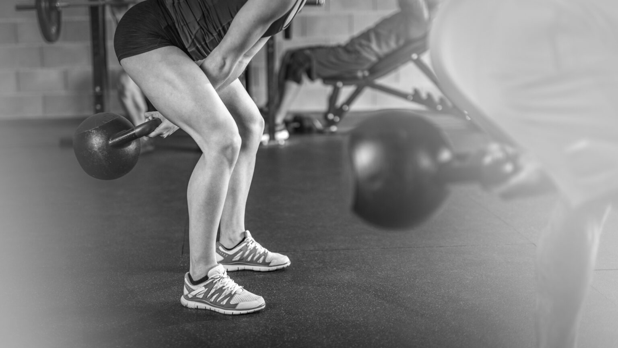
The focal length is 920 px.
**Could you tell me how long the white shoe sole at pixel (216,309) is in the real world? Measure in m.**
~0.25 m

**Guess how far the white shoe sole at pixel (216,309) is from the lens. Measure in m.**
~2.77 m

